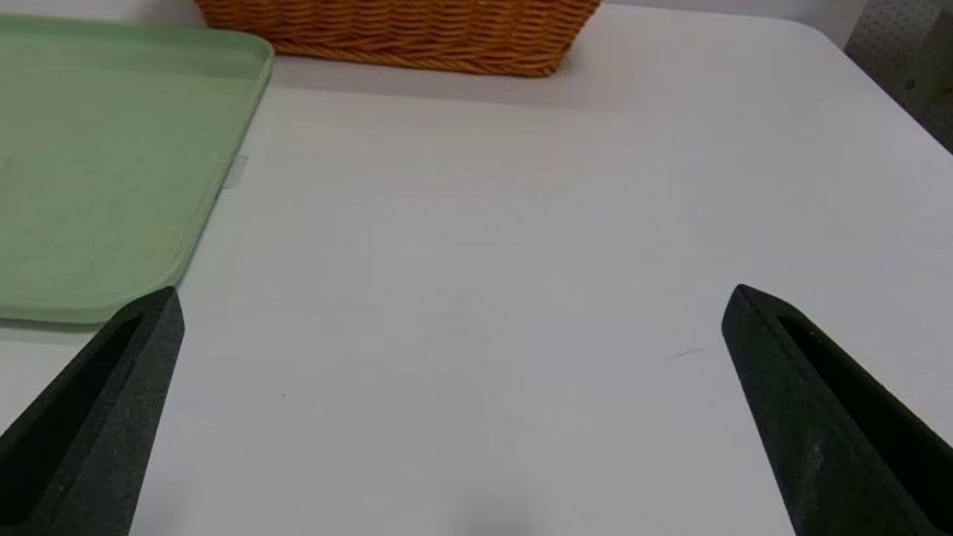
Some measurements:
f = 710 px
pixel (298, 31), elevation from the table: 1.7cm.
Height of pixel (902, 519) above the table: 12.2cm.
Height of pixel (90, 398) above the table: 11.2cm.
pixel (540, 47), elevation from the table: 2.3cm.
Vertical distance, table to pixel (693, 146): 0.0cm.
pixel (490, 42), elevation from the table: 2.4cm.
